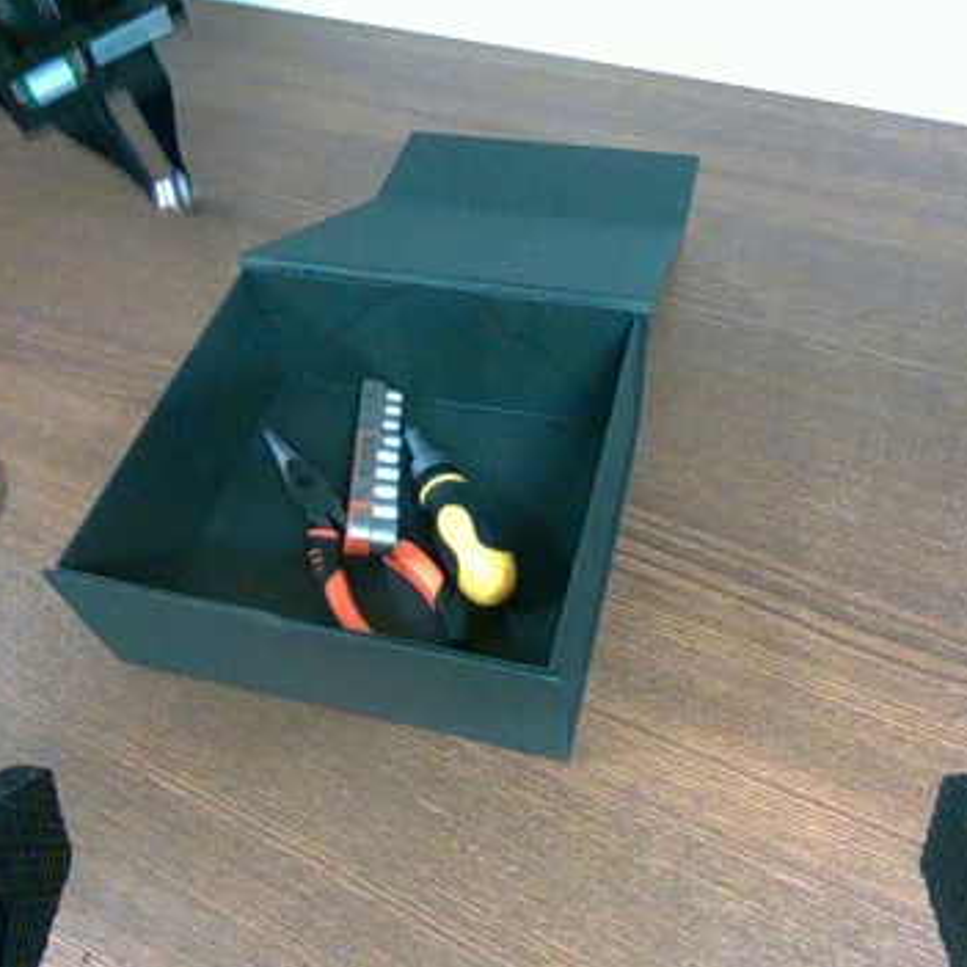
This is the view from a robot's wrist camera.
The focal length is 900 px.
**Question:** For the screwdriver, what's the left/right correction for the gripper? Tell me briefly.
**Answer:** Just about 7 mm to the left.

**Question:** The dark green box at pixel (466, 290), left or right of the fingertips, and how much? Tell me briefly.
**Answer:** 15 mm to the left.

